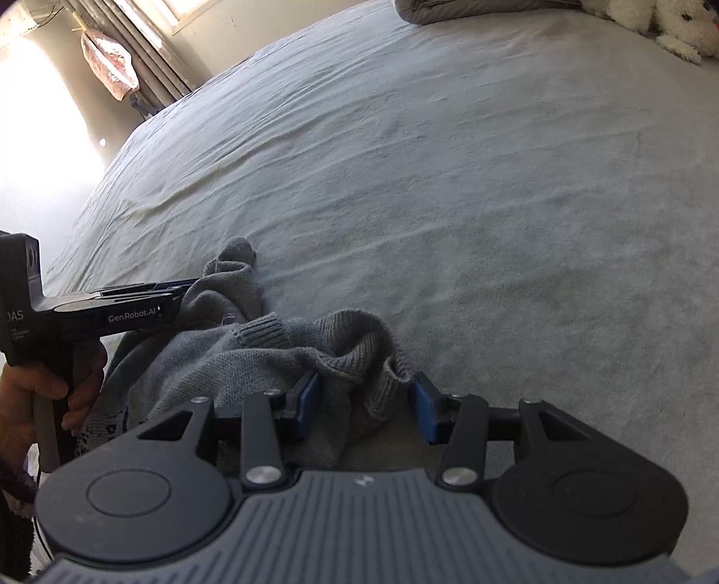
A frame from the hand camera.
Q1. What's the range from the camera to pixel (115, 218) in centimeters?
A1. Relative to the camera, pixel (115, 218) sits at a depth of 56.5 centimetres.

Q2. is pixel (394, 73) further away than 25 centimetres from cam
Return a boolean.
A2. true

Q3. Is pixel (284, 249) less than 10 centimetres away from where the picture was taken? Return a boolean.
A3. false

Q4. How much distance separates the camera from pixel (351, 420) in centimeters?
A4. The estimated depth of pixel (351, 420) from the camera is 13.3 centimetres.

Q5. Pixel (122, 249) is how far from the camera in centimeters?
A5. The distance between the camera and pixel (122, 249) comes out to 44.1 centimetres.

